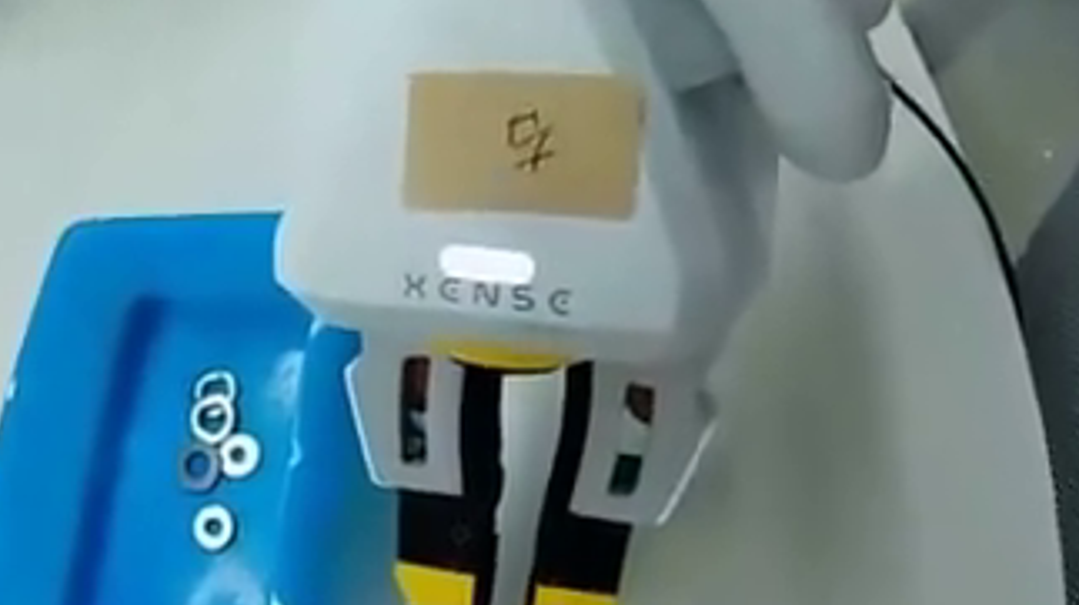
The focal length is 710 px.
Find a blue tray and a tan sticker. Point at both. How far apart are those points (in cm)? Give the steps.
Blue tray: at (95, 596), depth ≈ 21.4 cm
Tan sticker: at (502, 142), depth ≈ 7.4 cm
Gap in the image plane ≈ 19.7 cm
Depth gap = 21.4 − 7.4 = 14.0 cm
Total distance = √(gap in the image plane² + depth gap²) = √(19.7² + 14.0²) = 24.2 cm
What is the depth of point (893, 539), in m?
0.214
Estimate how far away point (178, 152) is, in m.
0.322
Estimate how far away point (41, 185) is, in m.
0.320
